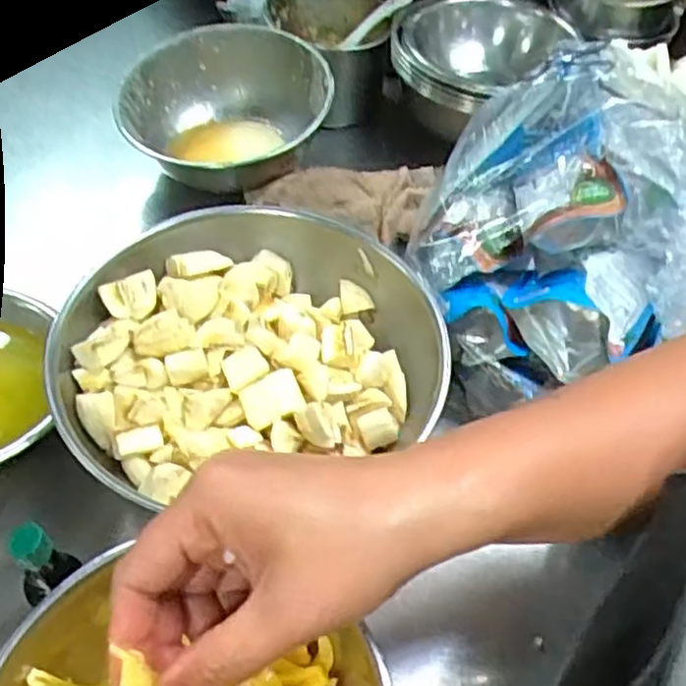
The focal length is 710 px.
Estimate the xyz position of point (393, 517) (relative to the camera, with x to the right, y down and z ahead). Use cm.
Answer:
(1.8, 6.1, 24.8)

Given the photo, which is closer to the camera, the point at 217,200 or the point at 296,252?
the point at 296,252

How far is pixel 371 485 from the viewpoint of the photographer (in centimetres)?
26.0

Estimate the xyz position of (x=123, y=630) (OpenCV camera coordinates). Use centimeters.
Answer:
(-7.6, 9.9, 24.4)

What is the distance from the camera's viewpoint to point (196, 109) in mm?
620

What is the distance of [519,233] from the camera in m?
0.42

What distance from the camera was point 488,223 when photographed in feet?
1.41

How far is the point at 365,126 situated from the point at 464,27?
0.12 m

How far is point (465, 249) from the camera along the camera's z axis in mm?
433

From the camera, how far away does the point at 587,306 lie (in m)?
0.41

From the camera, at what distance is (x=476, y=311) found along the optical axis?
1.389 ft

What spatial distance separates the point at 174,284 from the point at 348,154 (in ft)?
0.94

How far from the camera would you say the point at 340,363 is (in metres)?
0.42

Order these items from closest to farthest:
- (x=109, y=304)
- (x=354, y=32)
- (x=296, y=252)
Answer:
(x=109, y=304) → (x=296, y=252) → (x=354, y=32)

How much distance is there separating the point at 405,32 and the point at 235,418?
38.0 cm

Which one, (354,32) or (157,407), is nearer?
(157,407)

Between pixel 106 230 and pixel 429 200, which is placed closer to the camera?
pixel 429 200

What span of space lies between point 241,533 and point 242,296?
0.730ft

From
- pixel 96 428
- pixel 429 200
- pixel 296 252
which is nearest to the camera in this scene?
pixel 96 428

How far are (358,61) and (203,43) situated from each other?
13.4 cm

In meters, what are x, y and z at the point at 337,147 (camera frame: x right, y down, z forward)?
(-0.005, -0.180, 0.650)

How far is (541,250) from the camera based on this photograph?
1.411 ft

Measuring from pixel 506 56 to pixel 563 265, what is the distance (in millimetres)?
307
